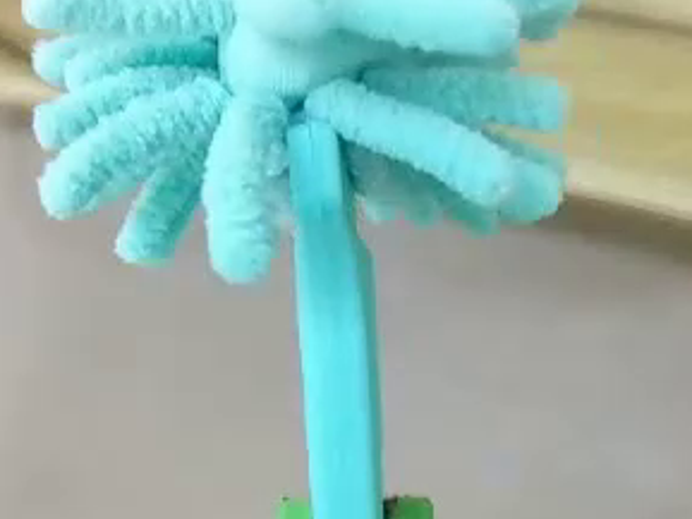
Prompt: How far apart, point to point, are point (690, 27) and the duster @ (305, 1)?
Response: 15.8 cm

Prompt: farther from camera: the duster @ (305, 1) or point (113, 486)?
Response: point (113, 486)

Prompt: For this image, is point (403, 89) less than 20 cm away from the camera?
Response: yes

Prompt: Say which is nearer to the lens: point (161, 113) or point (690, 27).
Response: point (161, 113)

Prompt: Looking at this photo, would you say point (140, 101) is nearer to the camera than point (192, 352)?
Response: yes

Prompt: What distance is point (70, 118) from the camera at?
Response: 12.2 cm

